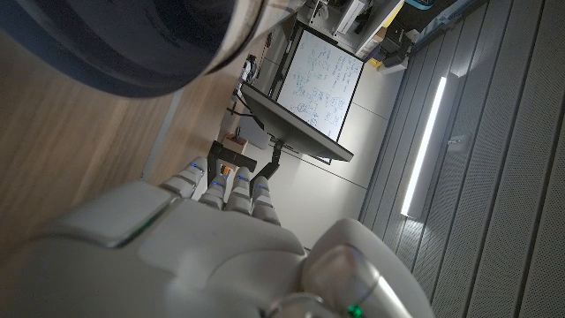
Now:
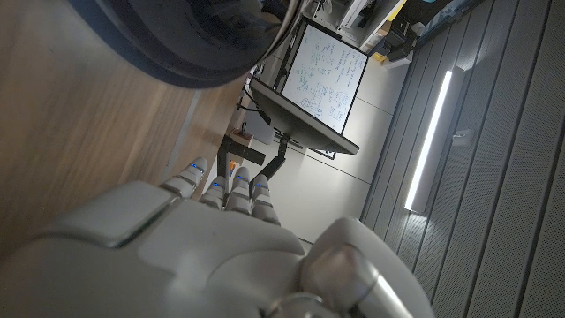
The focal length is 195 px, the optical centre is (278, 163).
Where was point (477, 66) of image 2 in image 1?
[470, 73]
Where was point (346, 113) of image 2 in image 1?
[342, 118]
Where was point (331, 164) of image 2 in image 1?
[328, 169]
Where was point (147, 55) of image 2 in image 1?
[81, 57]
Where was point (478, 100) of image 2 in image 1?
[473, 106]
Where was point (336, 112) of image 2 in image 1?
[333, 117]
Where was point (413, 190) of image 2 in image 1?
[409, 195]
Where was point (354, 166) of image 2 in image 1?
[351, 171]
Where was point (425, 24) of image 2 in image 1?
[419, 31]
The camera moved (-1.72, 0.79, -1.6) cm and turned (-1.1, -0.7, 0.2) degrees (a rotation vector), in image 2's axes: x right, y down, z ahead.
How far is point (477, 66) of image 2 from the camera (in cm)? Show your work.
Match in image 1: (470, 73)
Lens distortion: small, but non-square pixels can throw off triangulation
Depth by eye ≈ 164.8 cm
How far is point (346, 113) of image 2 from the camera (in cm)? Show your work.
Match in image 1: (342, 118)
Lens distortion: small
With the camera's turn undone = (342, 118) rotated by (1.1, 0.7, -0.2) degrees = (345, 114)
Shift in x = 345 − 346 = -1 px, too small to triangulate
Depth by eye ≈ 200.5 cm
